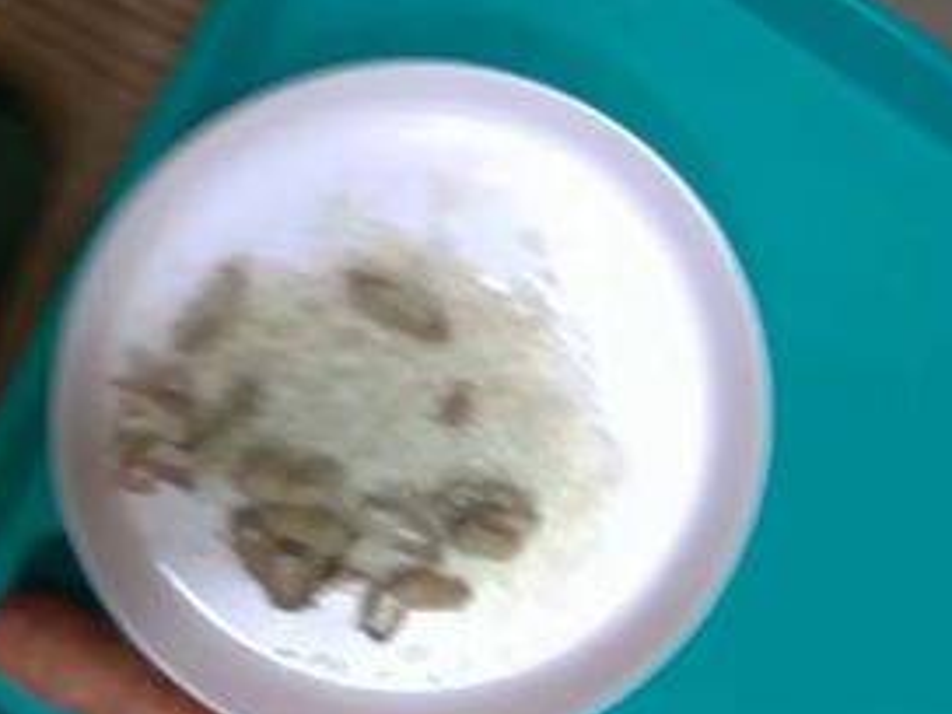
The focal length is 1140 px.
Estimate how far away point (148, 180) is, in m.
0.28
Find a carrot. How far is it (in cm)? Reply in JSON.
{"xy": [75, 666], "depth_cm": 29.9}
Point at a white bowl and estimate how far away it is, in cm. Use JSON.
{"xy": [442, 152], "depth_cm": 29.4}
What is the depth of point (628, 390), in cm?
31.3
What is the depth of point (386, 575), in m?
0.31
